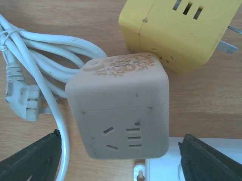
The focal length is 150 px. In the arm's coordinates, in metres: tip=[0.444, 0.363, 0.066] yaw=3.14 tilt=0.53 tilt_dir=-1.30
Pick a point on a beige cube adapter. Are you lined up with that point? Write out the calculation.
Beige cube adapter: pixel (119, 109)
Going straight down, the gripper lands at: (120, 141)
Gap right in the picture ≈ 0.002 m
Gap up in the picture ≈ 0.022 m
Picture right, in the arm's axes = (cos(yaw), sin(yaw)) = (cos(3.14), sin(3.14)) = (-1.000, 0.002)
Picture up, in the arm's axes = (-sin(yaw), cos(yaw)) = (-0.002, -1.000)
Move = gap right × picture right + gap up × picture up = 0.002 × (-1.000, 0.002) + 0.022 × (-0.002, -1.000) = (-0.002, -0.022) m
New position = tip + move = (0.444, 0.363) + (-0.002, -0.022) = (0.442, 0.341) m
Length of the move = √((-0.002)² + (-0.022)²) = 0.022 m
Lined up (within 0.02 m)? 0.022 ≥ 0.02, so no
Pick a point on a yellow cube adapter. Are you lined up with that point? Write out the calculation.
Yellow cube adapter: pixel (181, 30)
Going straight down, the gripper lands at: (120, 141)
Gap right in the picture ≈ 0.037 m
Gap up in the picture ≈ 0.066 m
Picture right, in the arm's axes = (cos(yaw), sin(yaw)) = (cos(3.14), sin(3.14)) = (-1.000, 0.002)
Picture up, in the arm's axes = (-sin(yaw), cos(yaw)) = (-0.002, -1.000)
Move = gap right × picture right + gap up × picture up = 0.037 × (-1.000, 0.002) + 0.066 × (-0.002, -1.000) = (-0.037, -0.066) m
New position = tip + move = (0.444, 0.363) + (-0.037, -0.066) = (0.407, 0.297) m
Length of the move = √((-0.037)² + (-0.066)²) = 0.076 m
Lined up (within 0.02 m)? 0.076 ≥ 0.02, so no
